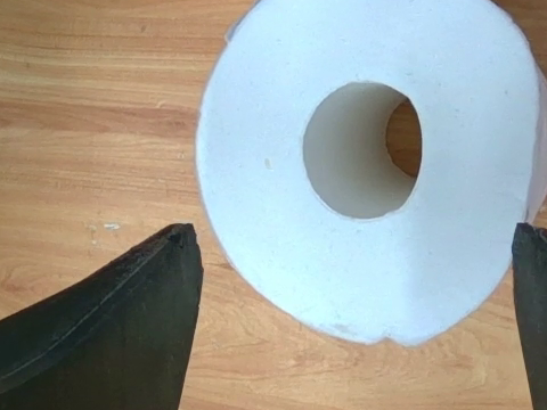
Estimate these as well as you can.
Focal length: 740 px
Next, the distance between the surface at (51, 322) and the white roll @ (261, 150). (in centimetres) 13.2 cm
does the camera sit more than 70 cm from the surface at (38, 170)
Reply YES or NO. NO
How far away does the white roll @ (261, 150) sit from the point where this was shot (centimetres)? 22.4 cm
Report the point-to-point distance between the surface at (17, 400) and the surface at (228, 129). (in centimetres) 15.5 cm
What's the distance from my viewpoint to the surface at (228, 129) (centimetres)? 22.7 cm
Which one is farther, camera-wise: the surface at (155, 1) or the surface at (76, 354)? the surface at (155, 1)
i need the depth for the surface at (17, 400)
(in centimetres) 7.8 cm
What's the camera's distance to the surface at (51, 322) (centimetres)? 9.8 cm
